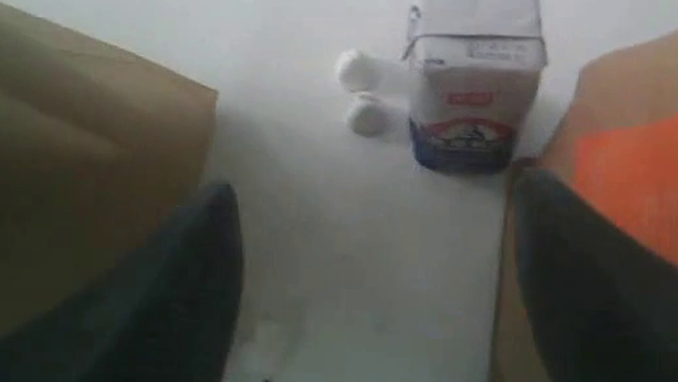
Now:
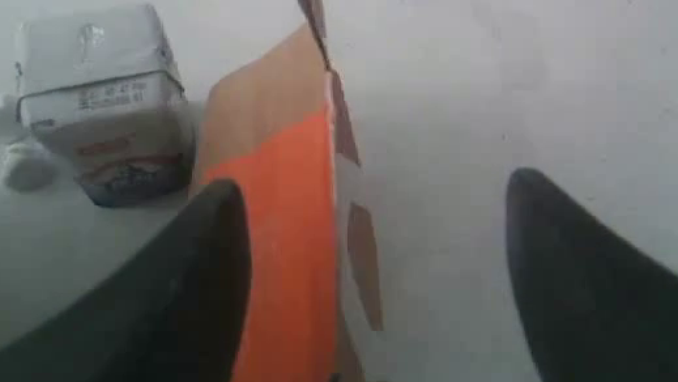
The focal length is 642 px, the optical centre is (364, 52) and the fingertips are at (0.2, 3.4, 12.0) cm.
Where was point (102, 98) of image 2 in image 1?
[486, 51]
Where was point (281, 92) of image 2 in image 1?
out of view
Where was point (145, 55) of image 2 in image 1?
[527, 22]
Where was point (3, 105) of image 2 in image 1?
[357, 56]
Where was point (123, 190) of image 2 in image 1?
[455, 152]
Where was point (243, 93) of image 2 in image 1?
[630, 71]
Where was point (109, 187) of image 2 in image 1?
[447, 145]
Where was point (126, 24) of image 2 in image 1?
out of view
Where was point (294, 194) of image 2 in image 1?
out of view
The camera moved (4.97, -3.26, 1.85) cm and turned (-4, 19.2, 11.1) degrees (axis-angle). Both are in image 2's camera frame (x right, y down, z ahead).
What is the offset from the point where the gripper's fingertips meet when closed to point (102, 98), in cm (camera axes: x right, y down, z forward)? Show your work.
In image 1: (486, 51)
Lens distortion: small
Without the rotation = (486, 51) rotated by (4, -19.2, -11.1) degrees = (263, 4)
Parallax in x = 263 - 102 = 161 px
Pixels from centre = 263 - 364 = -101 px
Depth = (focal length · move right - pixels from centre · move ahead) / parallax = (642 · 4.97 - (-101) · 1.85) / 161 = (3190.74 - (-186.85)) / 161 = 3377.59 / 161 = 21.0 cm
Right of the camera = (x - centre x) · depth / focal length = (102 - 364) · 21.0 / 642 = -8.6 cm
Down from the camera = (y - centre y) · depth / focal length = (98 - 52) · 21.0 / 642 = 1.5 cm
Offset = (right, down, depth) - fingertips = (-8.6, 1.5, 21.0) - (0.2, 3.4, 12.0) = (-8.8, -1.9, 9.0) cm
Would closing now pinch that exact spot? no
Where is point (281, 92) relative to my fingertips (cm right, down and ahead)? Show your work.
In image 1: out of view, so can't triangulate
Estimated depth ≈ 18.2 cm
Right of the camera = (x - centre x) · depth / focal length = (281 - 364) · 18.2 / 642 = -2.4 cm
Down from the camera = (y - centre y) · depth / focal length = (92 - 52) · 18.2 / 642 = 1.1 cm
Offset = (right, down, depth) - fingertips = (-2.4, 1.1, 18.2) - (0.2, 3.4, 12.0) = (-2.6, -2.3, 6.2) cm
Would closing now pinch that exact spot? no
